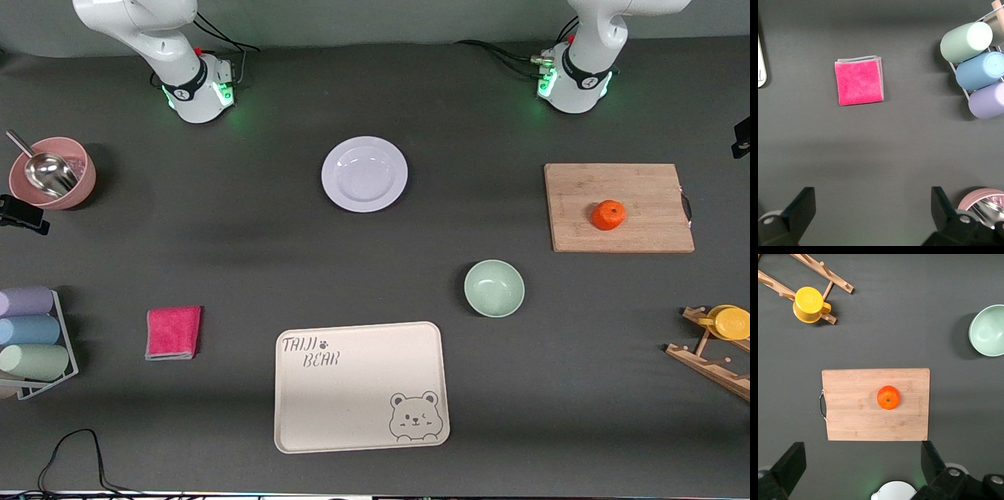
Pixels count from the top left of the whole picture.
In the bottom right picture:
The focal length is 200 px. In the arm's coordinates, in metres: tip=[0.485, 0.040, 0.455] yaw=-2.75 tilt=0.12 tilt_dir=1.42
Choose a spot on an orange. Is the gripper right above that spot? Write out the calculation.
Orange: pixel (889, 397)
Where the gripper would land: (882, 371)
Offset right in the image ~ 0.020 m
Offset up in the image ~ -0.065 m
Image right, in the arm's axes = (cos(yaw), sin(yaw)) = (cos(-2.75), sin(-2.75)) = (-0.924, -0.382)
Image up, in the arm's axes = (-sin(yaw), cos(yaw)) = (0.382, -0.924)
Move = offset right * image right + offset up * image up = 0.020 * (-0.924, -0.382) + (-0.065) * (0.382, -0.924) = (-0.043, 0.052) m
New position = tip + move = (0.485, 0.040) + (-0.043, 0.052) = (0.442, 0.092) m
Distance to move = sqrt((-0.043)**2 + 0.052**2) = 0.067 m
Lined up (within 0.02 m)? 0.067 >= 0.02, so no
